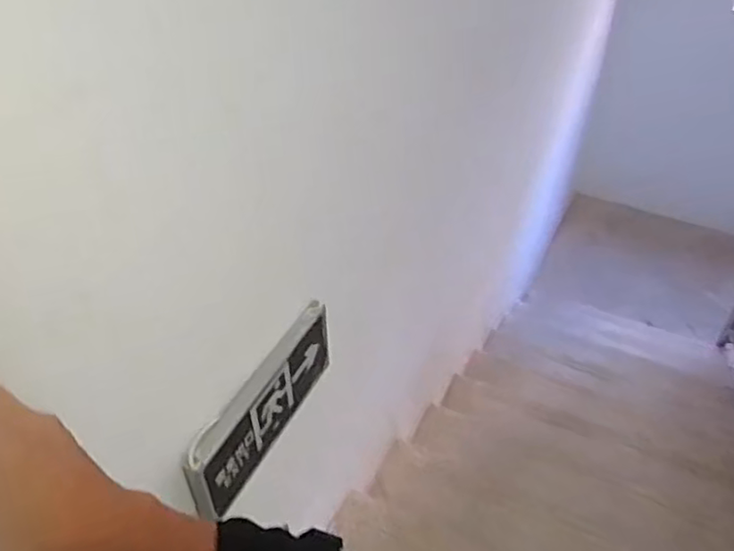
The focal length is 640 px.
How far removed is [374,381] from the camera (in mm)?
1716

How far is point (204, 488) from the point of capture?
31.16 inches

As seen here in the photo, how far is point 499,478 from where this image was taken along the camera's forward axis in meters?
1.932

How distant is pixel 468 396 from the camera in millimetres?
2075

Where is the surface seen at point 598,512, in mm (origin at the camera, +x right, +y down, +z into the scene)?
(672, 687, 1868)

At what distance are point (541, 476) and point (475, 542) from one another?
1.380 ft

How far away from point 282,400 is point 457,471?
95.1 centimetres

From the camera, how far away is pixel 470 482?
5.569 ft

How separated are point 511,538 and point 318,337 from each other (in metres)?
0.928

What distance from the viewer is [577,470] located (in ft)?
6.220

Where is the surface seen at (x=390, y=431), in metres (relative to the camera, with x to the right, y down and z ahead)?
(0.063, 0.421, 1.724)

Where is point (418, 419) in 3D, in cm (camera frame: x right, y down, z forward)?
(14.5, 40.6, 180.7)

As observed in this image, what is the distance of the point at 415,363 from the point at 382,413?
0.219 m

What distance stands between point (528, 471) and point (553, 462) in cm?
7.9

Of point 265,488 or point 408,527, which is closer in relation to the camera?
point 265,488

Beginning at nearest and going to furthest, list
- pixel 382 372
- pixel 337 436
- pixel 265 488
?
pixel 265 488, pixel 337 436, pixel 382 372

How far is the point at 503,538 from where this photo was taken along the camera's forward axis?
1.599 metres

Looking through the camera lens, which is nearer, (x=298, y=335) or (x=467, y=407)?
(x=298, y=335)

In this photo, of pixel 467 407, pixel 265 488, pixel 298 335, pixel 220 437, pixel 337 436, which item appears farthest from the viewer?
pixel 467 407

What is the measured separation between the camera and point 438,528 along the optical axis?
5.380 ft

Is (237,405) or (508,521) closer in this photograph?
(237,405)

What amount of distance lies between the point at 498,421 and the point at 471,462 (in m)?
0.344

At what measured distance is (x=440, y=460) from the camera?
5.743 ft
